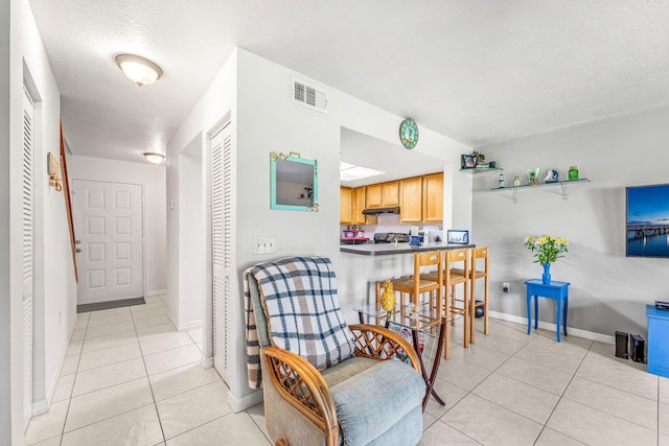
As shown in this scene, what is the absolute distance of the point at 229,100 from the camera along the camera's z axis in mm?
2049

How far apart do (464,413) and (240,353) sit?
1.58m

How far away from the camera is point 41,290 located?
1.90 metres

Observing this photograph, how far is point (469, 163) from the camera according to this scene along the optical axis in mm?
3924

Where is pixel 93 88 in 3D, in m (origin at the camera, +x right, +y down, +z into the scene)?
(-2.09, -1.17, 2.48)

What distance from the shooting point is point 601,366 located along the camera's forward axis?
2607 millimetres

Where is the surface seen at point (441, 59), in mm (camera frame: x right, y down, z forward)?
(770, -1179, 2051)

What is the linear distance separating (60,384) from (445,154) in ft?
14.7

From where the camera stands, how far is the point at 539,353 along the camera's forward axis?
286 centimetres

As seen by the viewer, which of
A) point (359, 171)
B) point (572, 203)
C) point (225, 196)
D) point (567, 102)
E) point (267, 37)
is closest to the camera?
point (267, 37)

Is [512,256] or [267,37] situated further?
[512,256]

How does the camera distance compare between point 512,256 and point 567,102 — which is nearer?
point 567,102

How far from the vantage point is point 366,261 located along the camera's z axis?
2.84 m

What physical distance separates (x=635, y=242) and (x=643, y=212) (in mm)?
311

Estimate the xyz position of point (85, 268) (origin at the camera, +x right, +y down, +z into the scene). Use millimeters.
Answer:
(-4090, 755, 4684)

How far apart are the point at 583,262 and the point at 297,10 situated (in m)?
3.83

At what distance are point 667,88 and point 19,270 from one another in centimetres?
470

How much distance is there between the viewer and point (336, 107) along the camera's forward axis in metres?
2.46

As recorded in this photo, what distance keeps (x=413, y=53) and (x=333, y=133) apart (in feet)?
2.70

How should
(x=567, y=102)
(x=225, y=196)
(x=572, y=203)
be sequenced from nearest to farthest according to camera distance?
(x=225, y=196)
(x=567, y=102)
(x=572, y=203)

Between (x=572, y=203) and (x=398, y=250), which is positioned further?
(x=572, y=203)

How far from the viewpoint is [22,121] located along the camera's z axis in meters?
1.37

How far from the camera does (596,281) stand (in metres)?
3.17
